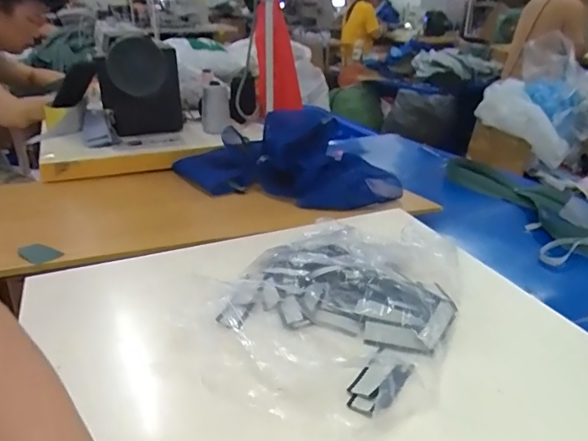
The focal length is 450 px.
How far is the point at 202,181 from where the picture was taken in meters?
0.903

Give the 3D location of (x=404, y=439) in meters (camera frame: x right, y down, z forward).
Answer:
(0.086, 0.169, 0.351)

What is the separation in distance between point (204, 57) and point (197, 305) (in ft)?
6.256

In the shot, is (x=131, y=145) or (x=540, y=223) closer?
(x=540, y=223)

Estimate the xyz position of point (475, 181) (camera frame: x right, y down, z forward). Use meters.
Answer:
(0.432, -0.094, 1.082)

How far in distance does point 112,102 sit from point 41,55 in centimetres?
102.5

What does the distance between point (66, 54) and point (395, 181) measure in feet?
4.841

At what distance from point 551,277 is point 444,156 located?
1.940 ft

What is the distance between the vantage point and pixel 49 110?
108.3cm

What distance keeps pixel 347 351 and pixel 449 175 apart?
0.805 metres

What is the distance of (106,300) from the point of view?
536 mm

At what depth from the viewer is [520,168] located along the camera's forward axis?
1941 mm

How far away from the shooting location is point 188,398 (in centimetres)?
38.8

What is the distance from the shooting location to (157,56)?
35.87 inches

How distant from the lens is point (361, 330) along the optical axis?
1.491 feet

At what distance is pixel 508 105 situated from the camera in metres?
1.860

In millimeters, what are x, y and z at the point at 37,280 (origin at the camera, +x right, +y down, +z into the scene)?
(-306, 72, 542)

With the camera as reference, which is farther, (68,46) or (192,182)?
(68,46)

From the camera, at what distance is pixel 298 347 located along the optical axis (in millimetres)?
419

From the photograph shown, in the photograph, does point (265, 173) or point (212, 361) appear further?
point (265, 173)

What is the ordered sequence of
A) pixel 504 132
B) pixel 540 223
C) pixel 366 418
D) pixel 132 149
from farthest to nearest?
pixel 504 132
pixel 132 149
pixel 540 223
pixel 366 418

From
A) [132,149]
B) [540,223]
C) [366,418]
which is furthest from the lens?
[132,149]

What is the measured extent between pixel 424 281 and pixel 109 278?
0.378 m
